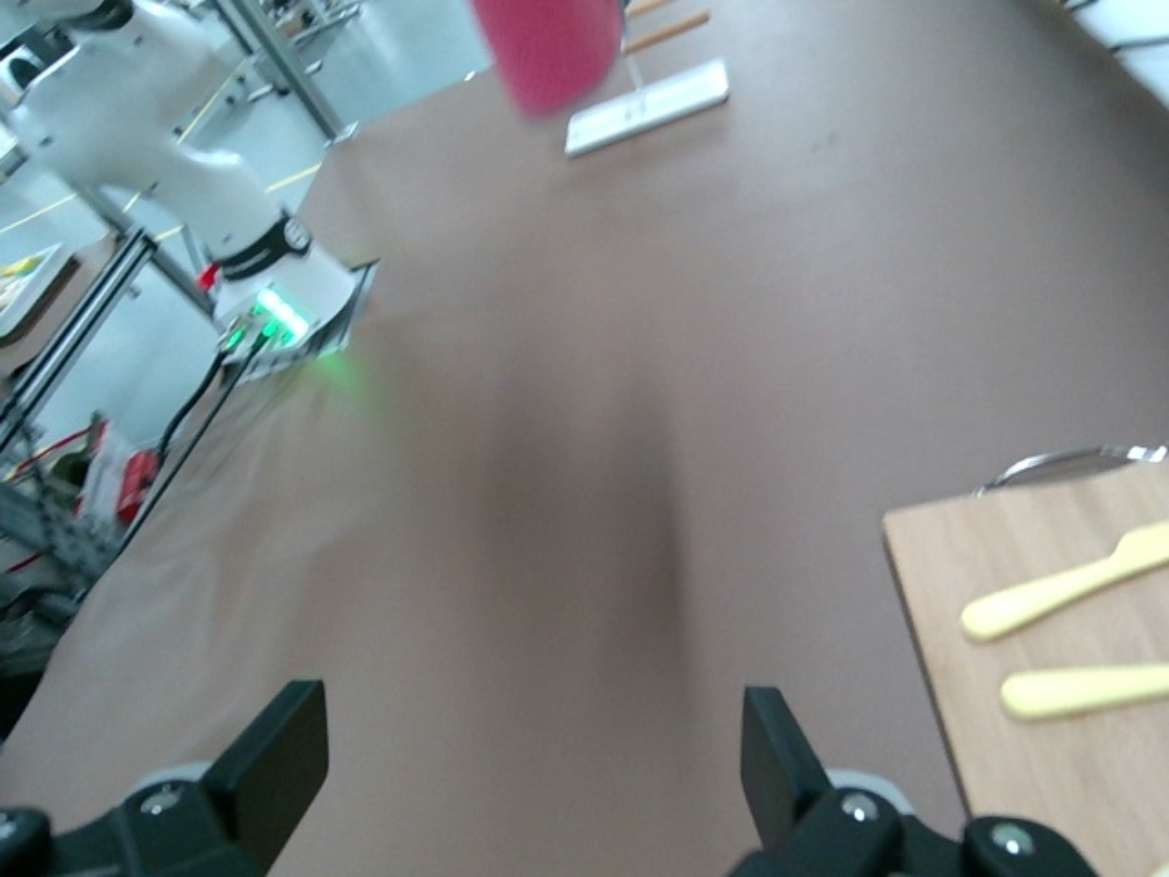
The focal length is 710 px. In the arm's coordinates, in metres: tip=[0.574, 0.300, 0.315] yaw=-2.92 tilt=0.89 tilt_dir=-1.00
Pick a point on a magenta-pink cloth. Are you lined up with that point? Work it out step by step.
Magenta-pink cloth: pixel (554, 46)
Where the gripper would land if it went straight down: below the image
Offset right in the image ≈ 0.015 m
Offset up in the image ≈ 0.273 m
Image right, in the arm's axes = (cos(yaw), sin(yaw)) = (cos(-2.92), sin(-2.92)) = (-0.976, -0.220)
Image up, in the arm's axes = (-sin(yaw), cos(yaw)) = (0.220, -0.976)
Move = offset right × image right + offset up × image up = 0.015 × (-0.976, -0.220) + 0.273 × (0.220, -0.976) = (0.045, -0.270) m
New position = tip + move = (0.574, 0.300) + (0.045, -0.270) = (0.619, 0.030) m
Distance to move = √(0.045² + (-0.270)²) = 0.274 m
Lined up (within 0.02 m)? 0.274 ≥ 0.02, so no
